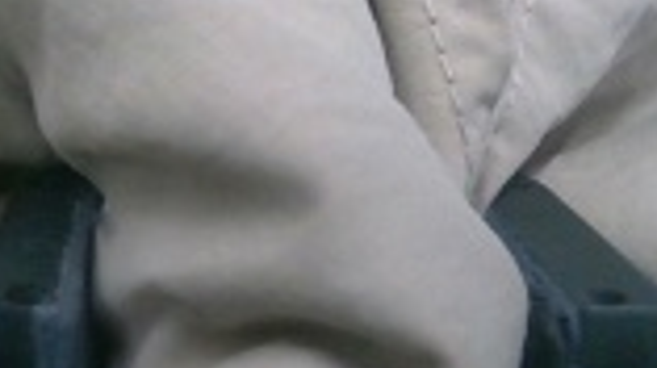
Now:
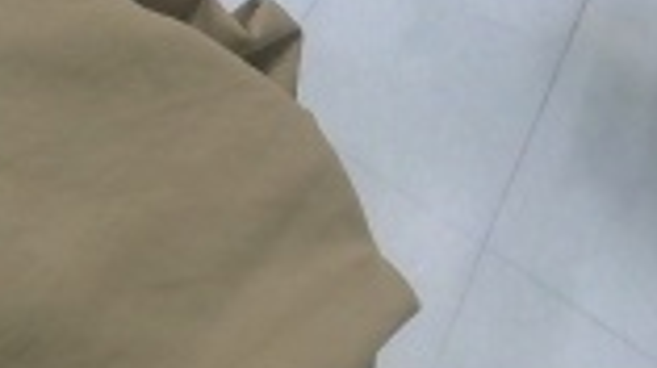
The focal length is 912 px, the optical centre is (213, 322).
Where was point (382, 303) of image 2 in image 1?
out of view
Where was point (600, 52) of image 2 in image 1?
out of view
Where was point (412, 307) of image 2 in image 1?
out of view
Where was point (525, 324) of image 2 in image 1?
out of view
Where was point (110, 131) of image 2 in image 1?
out of view
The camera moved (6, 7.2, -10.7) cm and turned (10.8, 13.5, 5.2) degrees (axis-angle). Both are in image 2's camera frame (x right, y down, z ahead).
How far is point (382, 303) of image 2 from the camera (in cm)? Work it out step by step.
In image 1: out of view, so can't triangulate
Estimated depth: about 18.1 cm
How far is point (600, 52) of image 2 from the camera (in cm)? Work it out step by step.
In image 1: out of view, so can't triangulate
Estimated depth: about 37.4 cm
